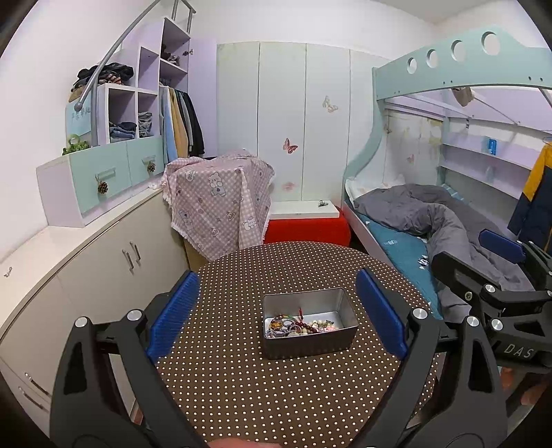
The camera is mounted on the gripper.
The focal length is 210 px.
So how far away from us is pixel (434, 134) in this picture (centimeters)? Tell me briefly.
The camera is separated from pixel (434, 134) by 162.2 cm.
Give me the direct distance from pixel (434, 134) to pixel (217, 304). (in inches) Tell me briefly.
In the real scene, pixel (434, 134) and pixel (217, 304) are separated by 91.8 in, point to point.
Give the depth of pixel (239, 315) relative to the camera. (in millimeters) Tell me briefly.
From the lens, pixel (239, 315) is about 374 mm away.
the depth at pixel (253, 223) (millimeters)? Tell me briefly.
In this image, the depth of pixel (253, 223) is roughly 1127 mm.
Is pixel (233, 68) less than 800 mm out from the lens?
No.
